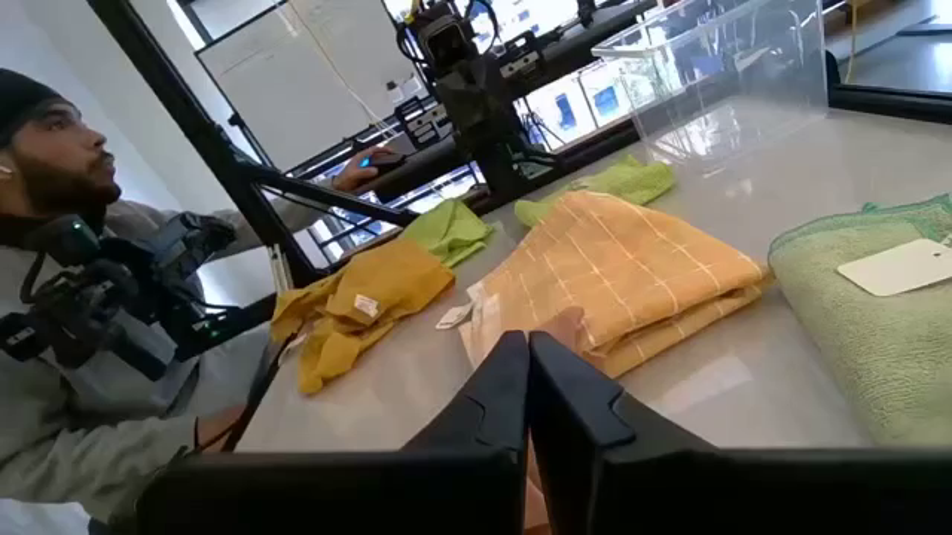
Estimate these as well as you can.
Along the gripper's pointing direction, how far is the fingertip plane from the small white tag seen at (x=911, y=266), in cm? 14.9 cm
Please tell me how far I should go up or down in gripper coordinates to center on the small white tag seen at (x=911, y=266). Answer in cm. 3.4 cm down
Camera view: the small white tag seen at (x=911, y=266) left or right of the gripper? right
